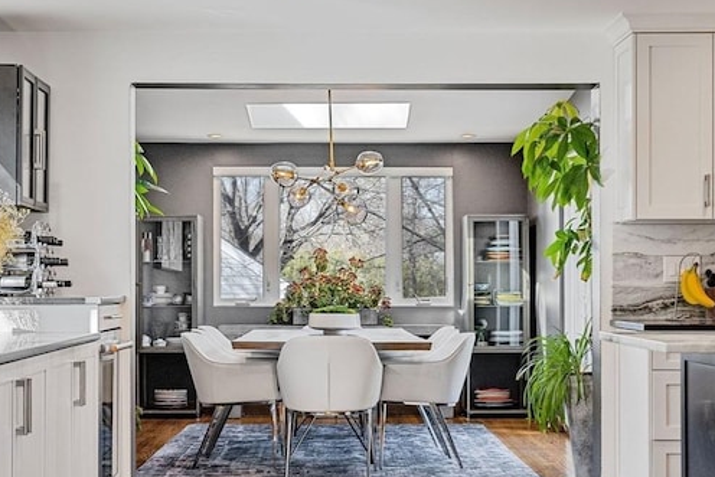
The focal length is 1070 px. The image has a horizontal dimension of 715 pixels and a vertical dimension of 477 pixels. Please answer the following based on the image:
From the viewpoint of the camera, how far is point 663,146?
518 centimetres

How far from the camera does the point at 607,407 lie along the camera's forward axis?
5325mm

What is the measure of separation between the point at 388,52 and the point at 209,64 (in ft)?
2.93

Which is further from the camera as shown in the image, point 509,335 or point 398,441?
point 509,335

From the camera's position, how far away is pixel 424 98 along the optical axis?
25.3 feet

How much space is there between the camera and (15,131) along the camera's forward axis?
188 inches

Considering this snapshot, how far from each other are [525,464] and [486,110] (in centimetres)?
277

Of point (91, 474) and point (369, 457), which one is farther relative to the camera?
point (369, 457)

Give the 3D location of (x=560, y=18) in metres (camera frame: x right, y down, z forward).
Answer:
(0.96, -1.05, 5.10)

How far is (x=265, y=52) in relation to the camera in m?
5.30

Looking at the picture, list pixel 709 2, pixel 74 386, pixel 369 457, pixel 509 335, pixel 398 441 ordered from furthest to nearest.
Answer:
pixel 509 335 → pixel 398 441 → pixel 369 457 → pixel 709 2 → pixel 74 386

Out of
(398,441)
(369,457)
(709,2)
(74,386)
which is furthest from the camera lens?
(398,441)

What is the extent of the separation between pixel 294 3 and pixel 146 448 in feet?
11.8

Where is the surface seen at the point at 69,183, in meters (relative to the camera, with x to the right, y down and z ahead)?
(-1.42, -0.27, 5.23)

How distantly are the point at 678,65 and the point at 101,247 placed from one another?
2.93 m

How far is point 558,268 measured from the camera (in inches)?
231

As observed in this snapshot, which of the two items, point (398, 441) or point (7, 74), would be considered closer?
point (7, 74)

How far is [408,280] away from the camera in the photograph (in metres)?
9.38

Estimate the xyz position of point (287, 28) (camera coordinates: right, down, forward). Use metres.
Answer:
(-0.34, -1.03, 5.24)

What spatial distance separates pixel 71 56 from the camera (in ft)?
17.3

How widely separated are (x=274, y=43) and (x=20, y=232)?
161 centimetres

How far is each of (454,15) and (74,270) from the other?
2212mm

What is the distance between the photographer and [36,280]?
15.6ft
